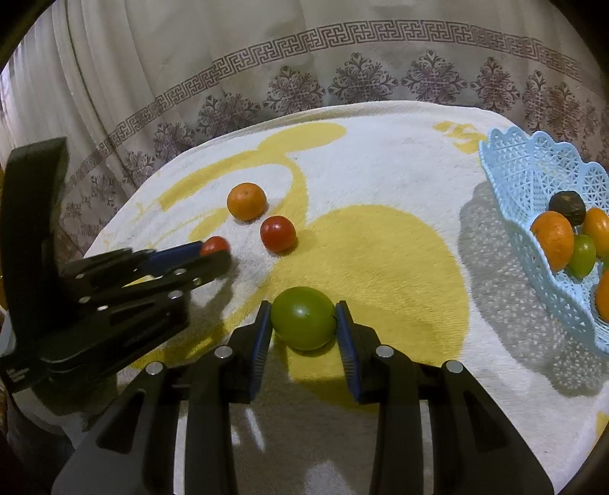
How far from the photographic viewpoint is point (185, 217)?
27.9 centimetres

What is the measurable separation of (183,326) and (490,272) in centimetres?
18.3

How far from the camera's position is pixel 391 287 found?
139mm

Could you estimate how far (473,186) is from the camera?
0.549 feet

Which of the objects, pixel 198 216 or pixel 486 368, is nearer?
pixel 486 368

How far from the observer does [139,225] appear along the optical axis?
308mm

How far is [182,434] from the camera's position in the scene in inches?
4.10

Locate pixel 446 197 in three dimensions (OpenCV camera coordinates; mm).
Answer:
(124, -45, 170)

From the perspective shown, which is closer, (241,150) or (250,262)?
(250,262)

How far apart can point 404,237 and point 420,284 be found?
0.137ft

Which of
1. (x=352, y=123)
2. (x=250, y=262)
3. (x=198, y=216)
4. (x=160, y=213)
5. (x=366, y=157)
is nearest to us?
(x=250, y=262)

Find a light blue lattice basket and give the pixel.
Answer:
[533,183]

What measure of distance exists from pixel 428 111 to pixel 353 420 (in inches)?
15.60

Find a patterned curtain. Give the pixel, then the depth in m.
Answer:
(343, 76), 0.377 m

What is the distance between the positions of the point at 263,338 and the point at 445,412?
0.078 metres

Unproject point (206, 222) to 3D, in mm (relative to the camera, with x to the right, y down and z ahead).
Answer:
(-111, -33, 258)

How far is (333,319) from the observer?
0.378ft

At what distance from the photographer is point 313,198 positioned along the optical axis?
0.226 m

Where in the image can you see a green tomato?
(303, 318)

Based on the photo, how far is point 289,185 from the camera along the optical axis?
255 millimetres
